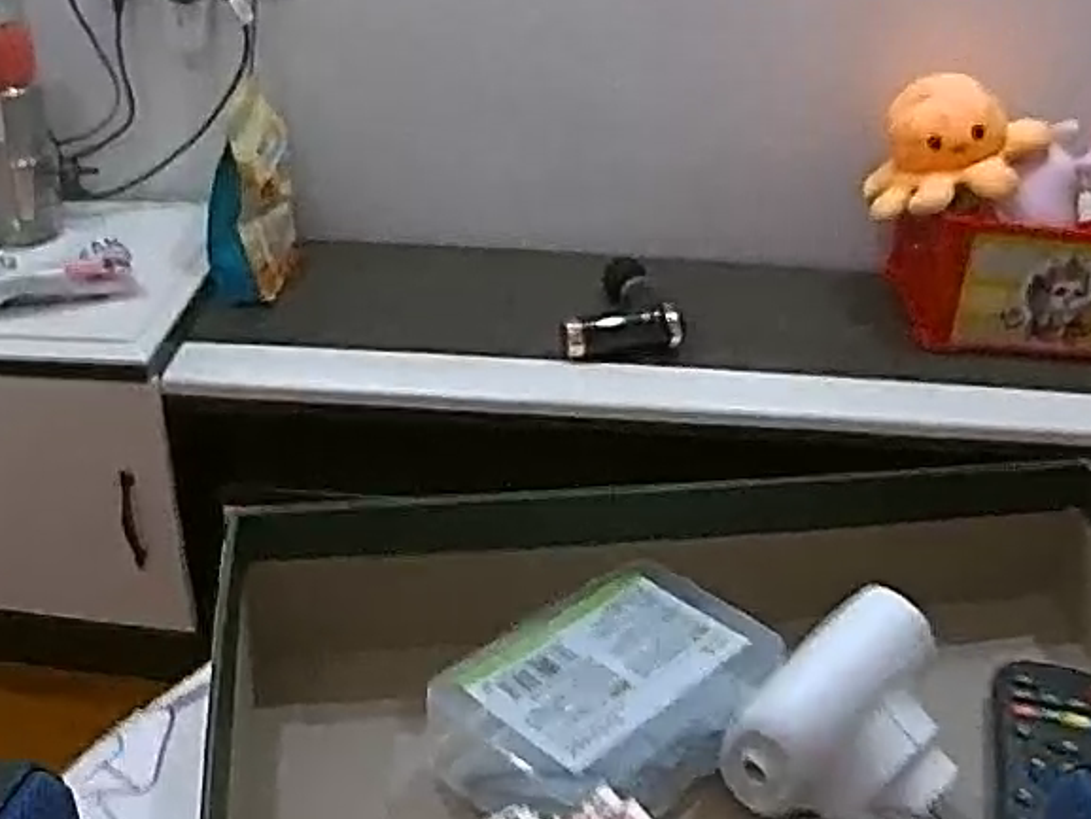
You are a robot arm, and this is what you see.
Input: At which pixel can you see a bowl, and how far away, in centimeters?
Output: No bowl in view
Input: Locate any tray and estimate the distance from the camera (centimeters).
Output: (675, 511), 34.5cm
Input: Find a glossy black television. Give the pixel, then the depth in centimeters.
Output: Not in frame
